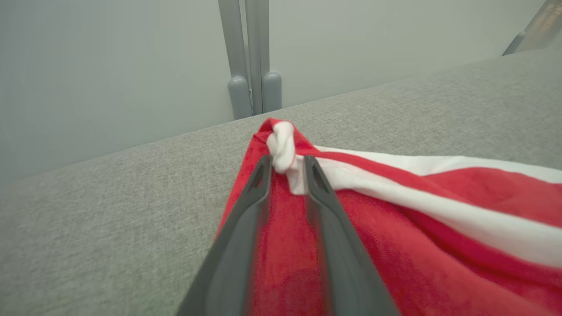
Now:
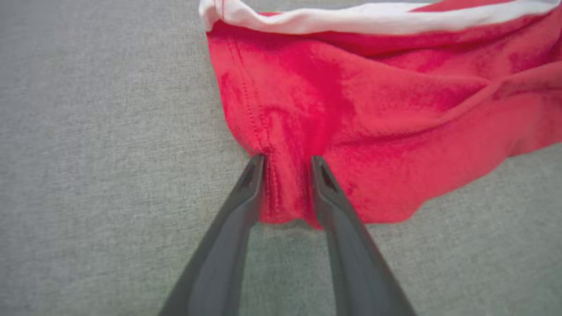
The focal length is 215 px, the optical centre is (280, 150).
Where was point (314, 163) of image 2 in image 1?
moved
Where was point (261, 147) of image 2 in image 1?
moved
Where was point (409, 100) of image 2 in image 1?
out of view
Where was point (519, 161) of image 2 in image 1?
out of view
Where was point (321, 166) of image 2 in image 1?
moved
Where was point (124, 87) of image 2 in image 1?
out of view
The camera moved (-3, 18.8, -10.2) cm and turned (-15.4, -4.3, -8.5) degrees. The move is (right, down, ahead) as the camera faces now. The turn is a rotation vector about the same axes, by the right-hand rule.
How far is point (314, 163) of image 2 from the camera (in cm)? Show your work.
Match in image 1: it moved, so can't triangulate
Depth by eye ≈ 9.8 cm
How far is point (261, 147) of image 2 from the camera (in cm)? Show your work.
Match in image 1: it moved, so can't triangulate
Depth by eye ≈ 10.7 cm
